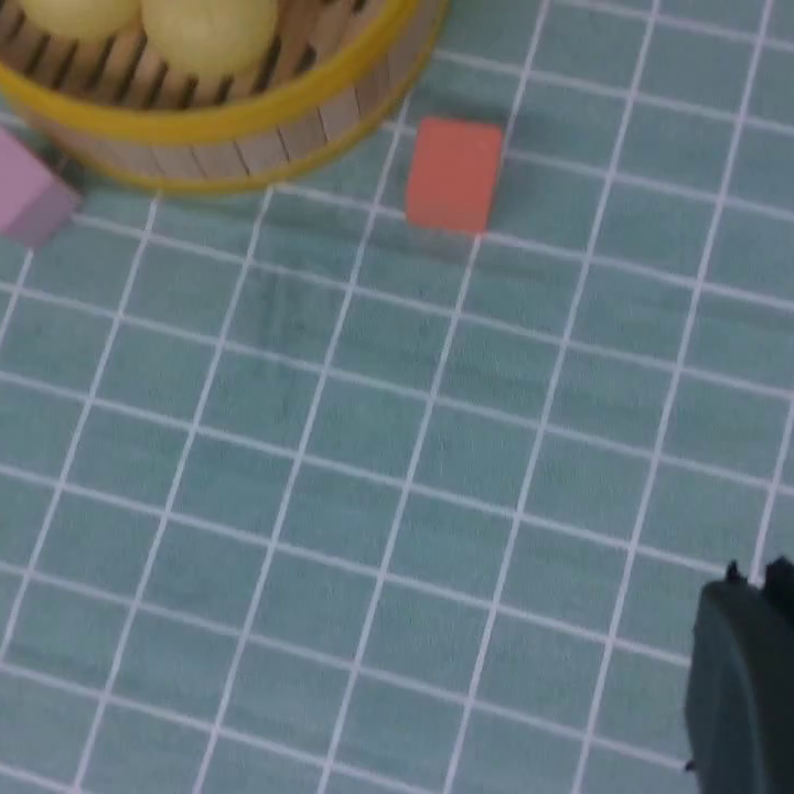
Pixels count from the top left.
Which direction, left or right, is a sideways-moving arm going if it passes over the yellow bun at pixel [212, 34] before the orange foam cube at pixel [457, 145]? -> Right
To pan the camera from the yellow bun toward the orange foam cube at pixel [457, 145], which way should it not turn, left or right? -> Left
